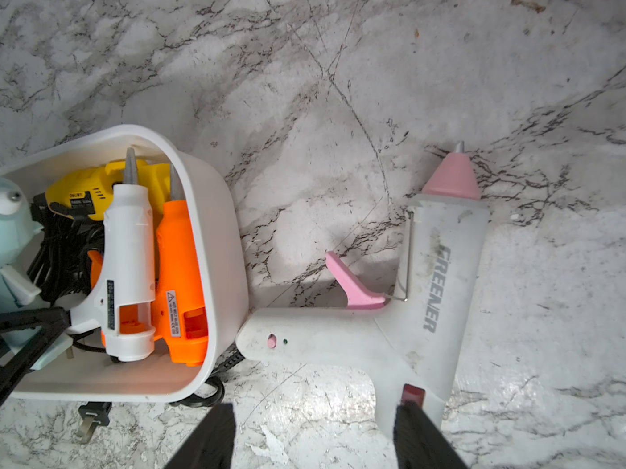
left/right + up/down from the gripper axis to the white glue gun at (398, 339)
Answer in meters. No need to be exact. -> 0.05 to the right, 0.03 down
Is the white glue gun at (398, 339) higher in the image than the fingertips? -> yes
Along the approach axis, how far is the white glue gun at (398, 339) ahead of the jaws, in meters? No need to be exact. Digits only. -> 0.07
